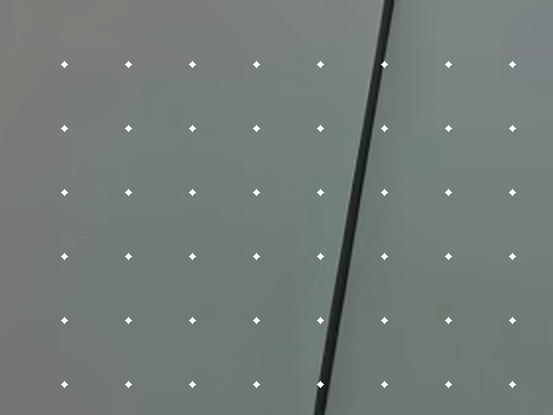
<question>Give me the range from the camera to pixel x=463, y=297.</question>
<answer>42.1 cm.</answer>
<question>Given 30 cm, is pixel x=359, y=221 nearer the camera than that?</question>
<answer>No.</answer>
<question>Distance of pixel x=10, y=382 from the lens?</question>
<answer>39.6 cm.</answer>
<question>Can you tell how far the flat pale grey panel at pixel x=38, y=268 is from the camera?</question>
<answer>41.0 cm.</answer>
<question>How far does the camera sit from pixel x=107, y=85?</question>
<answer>43.4 cm.</answer>
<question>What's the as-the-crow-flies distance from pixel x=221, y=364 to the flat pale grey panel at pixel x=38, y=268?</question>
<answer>7.0 cm.</answer>
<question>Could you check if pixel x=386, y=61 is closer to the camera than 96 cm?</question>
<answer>Yes.</answer>
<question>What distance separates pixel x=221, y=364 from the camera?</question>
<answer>40.5 cm.</answer>
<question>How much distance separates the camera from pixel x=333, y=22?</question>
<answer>44.9 cm.</answer>
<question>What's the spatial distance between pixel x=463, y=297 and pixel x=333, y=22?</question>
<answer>11.4 cm.</answer>
